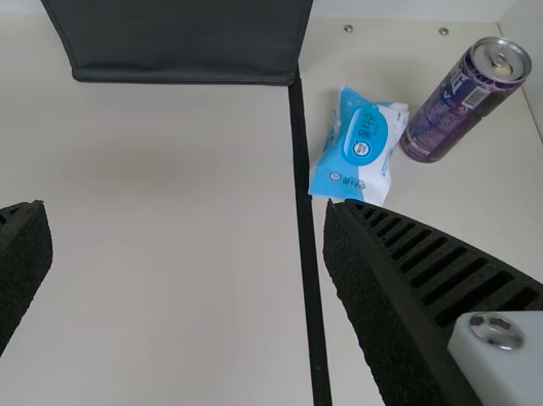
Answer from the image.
> I need the length of the purple drink can at (494, 68).
A: 32.1 cm
B: 7.7 cm
C: 3.7 cm
D: 15.7 cm
D
> How much is the width of the purple drink can at (494, 68)?
A: 2.6 cm
B: 1.4 cm
C: 5.1 cm
C
> Estimate the distance from the camera to the blue packet at (365, 130).
A: 44.4 cm
B: 82.8 cm
A
